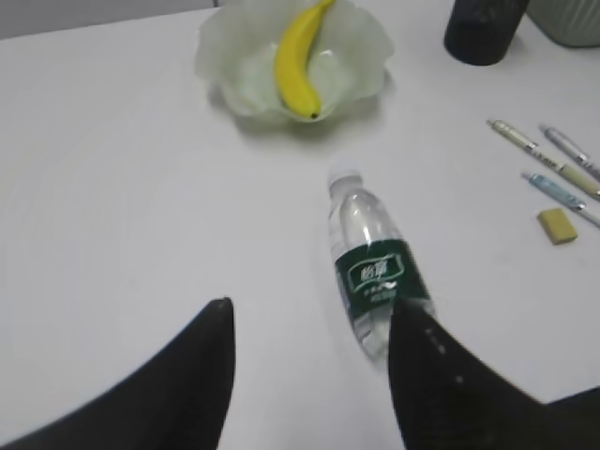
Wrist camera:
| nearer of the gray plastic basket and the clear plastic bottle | the clear plastic bottle |
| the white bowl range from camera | 54 centimetres |
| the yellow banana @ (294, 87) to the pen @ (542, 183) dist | 26 centimetres |
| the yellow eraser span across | 2 centimetres |
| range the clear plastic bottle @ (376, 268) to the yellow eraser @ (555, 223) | 19 centimetres |
